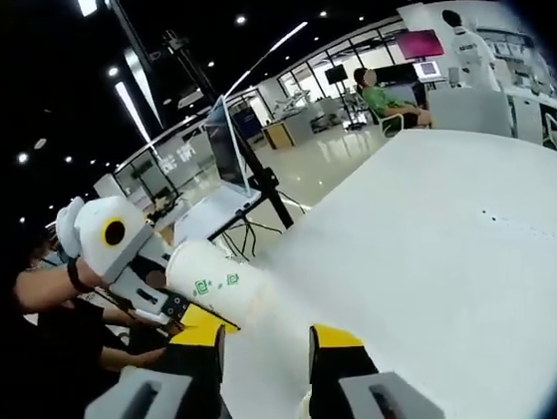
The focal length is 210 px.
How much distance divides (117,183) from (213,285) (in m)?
6.205

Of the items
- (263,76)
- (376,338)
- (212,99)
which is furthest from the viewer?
(263,76)

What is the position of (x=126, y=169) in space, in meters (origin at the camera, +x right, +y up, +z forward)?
(-4.137, 1.201, 4.567)

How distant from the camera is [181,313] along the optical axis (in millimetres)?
150

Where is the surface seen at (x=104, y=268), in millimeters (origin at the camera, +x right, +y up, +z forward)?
(-155, -50, 133)

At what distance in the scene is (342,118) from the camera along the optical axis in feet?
16.567

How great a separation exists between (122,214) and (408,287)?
15.91 inches

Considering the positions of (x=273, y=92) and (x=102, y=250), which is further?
(x=273, y=92)

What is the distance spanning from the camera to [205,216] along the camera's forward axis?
0.573m

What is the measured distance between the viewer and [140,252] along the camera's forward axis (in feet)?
0.582

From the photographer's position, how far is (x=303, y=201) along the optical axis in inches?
98.27

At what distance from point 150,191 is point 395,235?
592.0 cm

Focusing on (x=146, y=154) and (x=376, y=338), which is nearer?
(x=376, y=338)

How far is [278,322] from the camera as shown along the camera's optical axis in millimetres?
351

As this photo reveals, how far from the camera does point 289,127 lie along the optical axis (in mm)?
4682

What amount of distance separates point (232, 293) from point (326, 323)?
9.01 inches

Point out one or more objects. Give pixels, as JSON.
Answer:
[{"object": "screen", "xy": [228, 153]}]

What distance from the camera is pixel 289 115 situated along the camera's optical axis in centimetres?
483.0
